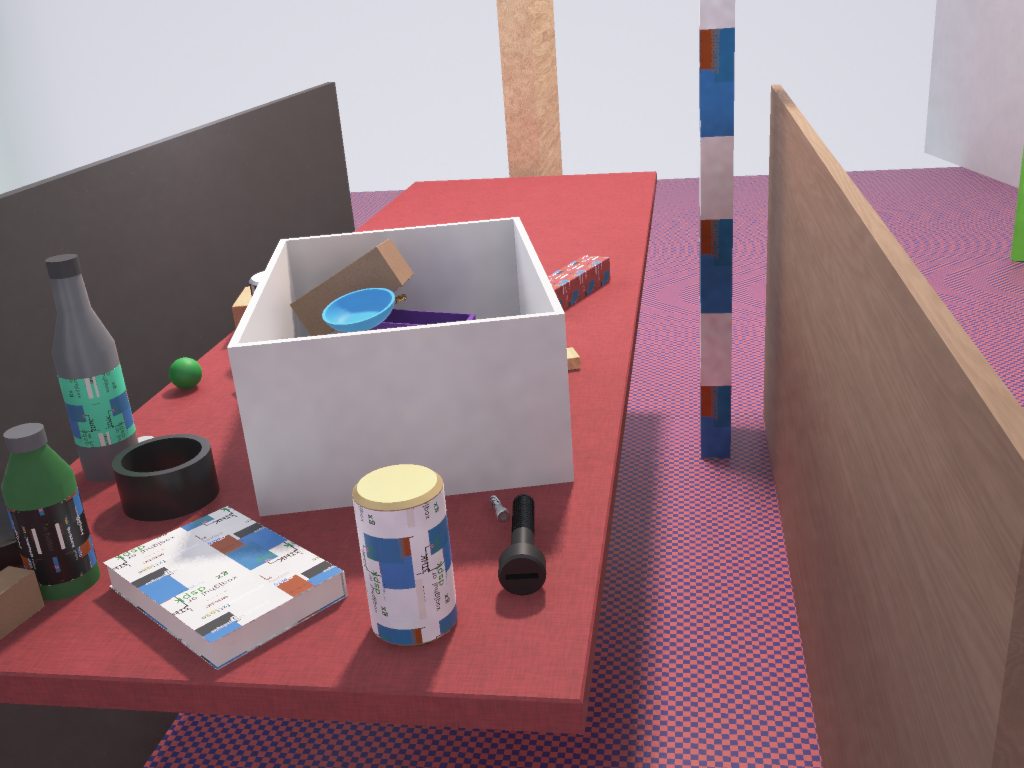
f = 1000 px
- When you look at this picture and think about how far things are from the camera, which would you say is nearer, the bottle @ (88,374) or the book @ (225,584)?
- The book, it seems.
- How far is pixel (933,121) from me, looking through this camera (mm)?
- Roughly 5437 millimeters.
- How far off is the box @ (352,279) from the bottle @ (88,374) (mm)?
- I get 297 millimeters.
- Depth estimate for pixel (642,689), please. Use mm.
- 1630 millimeters or so.
